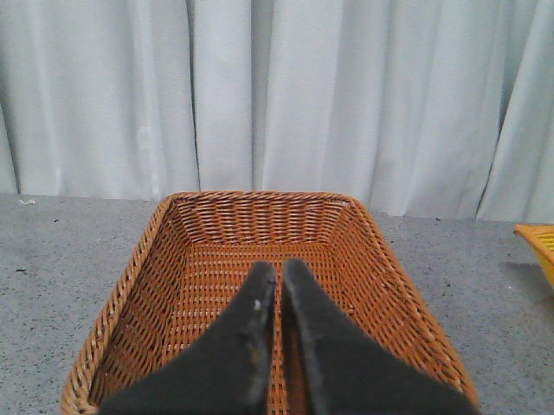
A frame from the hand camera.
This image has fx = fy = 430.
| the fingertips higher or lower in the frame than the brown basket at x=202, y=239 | lower |
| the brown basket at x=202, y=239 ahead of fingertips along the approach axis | 37.3 cm |
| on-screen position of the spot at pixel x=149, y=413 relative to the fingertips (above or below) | below |
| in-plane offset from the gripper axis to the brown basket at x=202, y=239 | 8.6 cm left / 16.9 cm down |
